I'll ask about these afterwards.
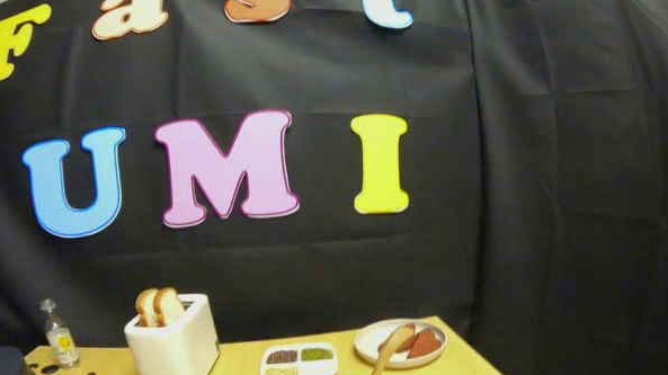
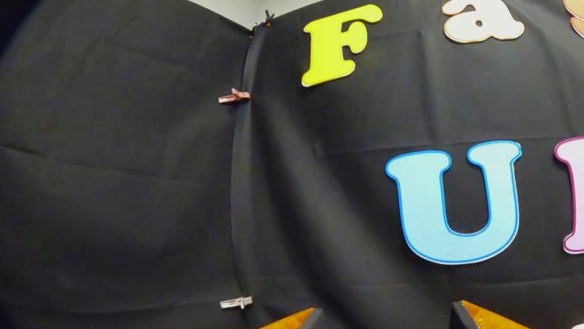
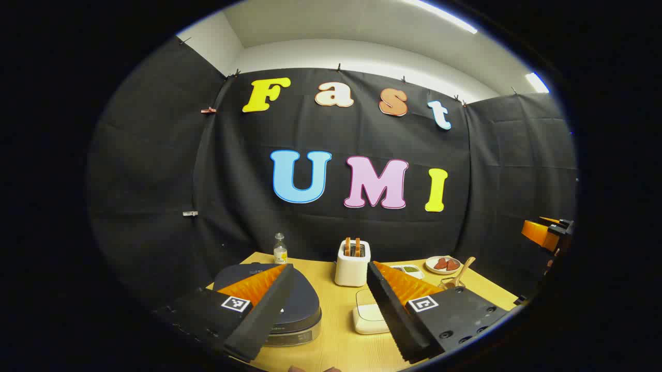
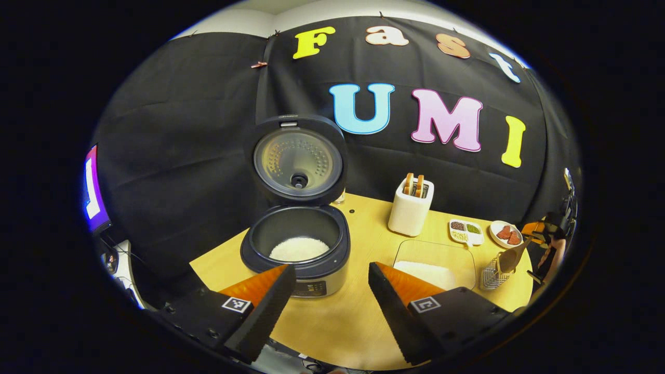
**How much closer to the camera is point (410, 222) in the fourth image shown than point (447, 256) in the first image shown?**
0.603 metres

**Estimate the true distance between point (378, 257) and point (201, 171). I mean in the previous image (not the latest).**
About 1.172 metres

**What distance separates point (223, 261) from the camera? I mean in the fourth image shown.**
About 0.385 metres

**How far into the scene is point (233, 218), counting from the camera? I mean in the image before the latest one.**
About 0.808 metres

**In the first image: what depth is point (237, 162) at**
About 0.917 metres

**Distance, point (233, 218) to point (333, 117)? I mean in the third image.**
About 0.861 metres

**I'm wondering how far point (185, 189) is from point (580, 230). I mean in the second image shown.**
About 0.984 metres

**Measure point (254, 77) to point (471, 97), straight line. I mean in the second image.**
About 0.789 metres

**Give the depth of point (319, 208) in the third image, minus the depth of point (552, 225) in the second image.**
0.451 metres

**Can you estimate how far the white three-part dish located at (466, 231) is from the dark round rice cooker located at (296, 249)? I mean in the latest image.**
About 0.616 metres

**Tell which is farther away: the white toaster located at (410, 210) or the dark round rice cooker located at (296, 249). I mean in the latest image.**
The white toaster

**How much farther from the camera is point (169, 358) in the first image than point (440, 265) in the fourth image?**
0.181 metres

